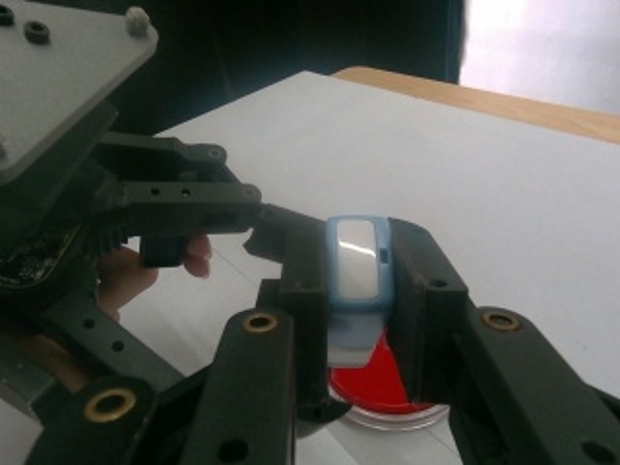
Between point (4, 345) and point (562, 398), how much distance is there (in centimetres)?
11.6

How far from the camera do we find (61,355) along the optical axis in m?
0.11

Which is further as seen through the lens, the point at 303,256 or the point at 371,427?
the point at 371,427

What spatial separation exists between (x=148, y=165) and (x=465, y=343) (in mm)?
118

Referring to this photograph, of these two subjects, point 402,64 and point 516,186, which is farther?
point 402,64

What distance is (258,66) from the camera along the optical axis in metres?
1.34

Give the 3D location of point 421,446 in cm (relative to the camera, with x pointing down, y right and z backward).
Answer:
(9.4, 4.9, -18.2)

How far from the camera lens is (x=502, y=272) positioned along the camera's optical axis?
25.3cm

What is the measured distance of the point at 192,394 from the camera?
0.06 meters

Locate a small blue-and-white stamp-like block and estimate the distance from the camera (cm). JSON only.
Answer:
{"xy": [359, 281], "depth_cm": 9.0}

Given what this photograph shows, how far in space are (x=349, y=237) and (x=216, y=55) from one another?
4.239 ft

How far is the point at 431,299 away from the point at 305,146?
361 mm

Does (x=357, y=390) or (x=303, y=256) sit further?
(x=357, y=390)

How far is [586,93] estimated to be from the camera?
1.43 meters

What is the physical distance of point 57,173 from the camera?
0.11 meters

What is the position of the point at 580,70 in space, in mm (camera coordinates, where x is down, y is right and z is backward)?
(-553, 924, -1410)

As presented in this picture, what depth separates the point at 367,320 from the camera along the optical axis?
9.0 centimetres

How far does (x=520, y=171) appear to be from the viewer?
332 mm
